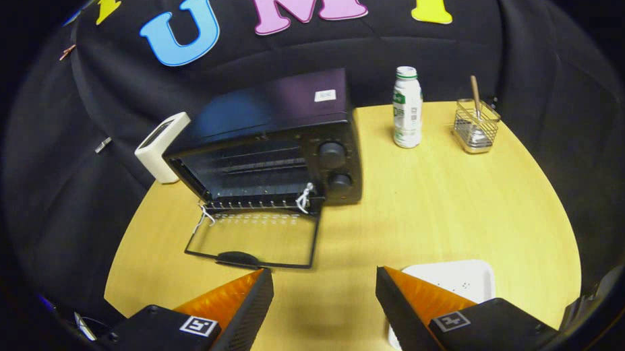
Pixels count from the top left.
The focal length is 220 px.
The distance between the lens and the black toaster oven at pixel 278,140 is 0.281 m.
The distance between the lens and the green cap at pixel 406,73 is 0.349 m.
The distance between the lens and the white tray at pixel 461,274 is 0.229 m.
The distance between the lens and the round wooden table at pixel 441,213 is 0.321 m.
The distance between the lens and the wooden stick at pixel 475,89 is 0.361 m.
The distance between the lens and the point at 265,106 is 0.338 m.
